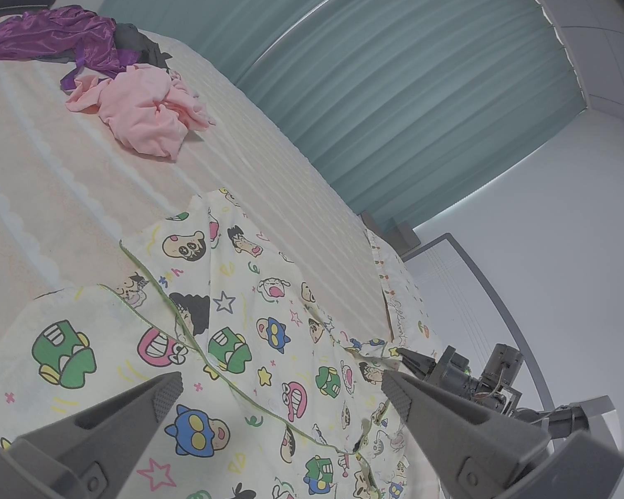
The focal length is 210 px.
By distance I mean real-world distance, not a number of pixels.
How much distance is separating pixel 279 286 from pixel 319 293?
130mm

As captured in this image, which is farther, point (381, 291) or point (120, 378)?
point (381, 291)

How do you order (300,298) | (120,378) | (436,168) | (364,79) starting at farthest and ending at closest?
(436,168), (364,79), (300,298), (120,378)

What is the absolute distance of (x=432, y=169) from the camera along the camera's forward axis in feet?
4.734

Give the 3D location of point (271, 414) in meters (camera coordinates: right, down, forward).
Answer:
(-0.037, 0.171, 0.180)

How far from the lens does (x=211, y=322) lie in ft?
0.621

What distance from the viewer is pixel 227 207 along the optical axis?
29.6 cm

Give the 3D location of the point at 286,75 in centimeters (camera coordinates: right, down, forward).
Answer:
(-12.6, -111.5, 116.2)

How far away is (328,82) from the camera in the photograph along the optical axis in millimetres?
1182

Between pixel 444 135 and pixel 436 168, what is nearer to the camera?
pixel 444 135

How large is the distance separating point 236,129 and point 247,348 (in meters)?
0.621

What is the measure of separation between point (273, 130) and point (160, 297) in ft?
3.243

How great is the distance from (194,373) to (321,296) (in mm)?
297

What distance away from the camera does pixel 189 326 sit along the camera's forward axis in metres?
0.165

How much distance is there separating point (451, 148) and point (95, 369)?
6.171ft

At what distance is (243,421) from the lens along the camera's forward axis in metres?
0.154

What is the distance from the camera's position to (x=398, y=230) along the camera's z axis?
1.622m

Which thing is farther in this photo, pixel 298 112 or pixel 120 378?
pixel 298 112

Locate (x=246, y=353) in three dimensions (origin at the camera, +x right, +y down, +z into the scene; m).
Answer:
(-0.066, 0.109, 0.200)

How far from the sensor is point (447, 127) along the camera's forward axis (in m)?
1.263

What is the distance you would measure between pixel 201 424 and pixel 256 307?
147 mm

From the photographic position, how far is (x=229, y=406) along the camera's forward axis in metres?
0.153

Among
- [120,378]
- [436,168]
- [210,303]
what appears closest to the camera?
[120,378]
